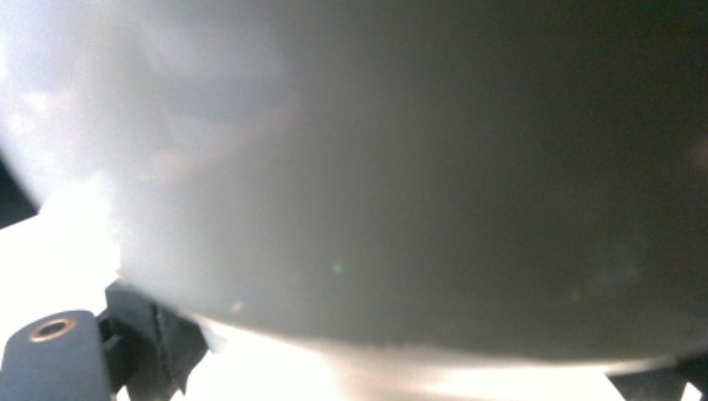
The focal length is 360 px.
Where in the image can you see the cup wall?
[376,167]

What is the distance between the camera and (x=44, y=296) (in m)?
0.363
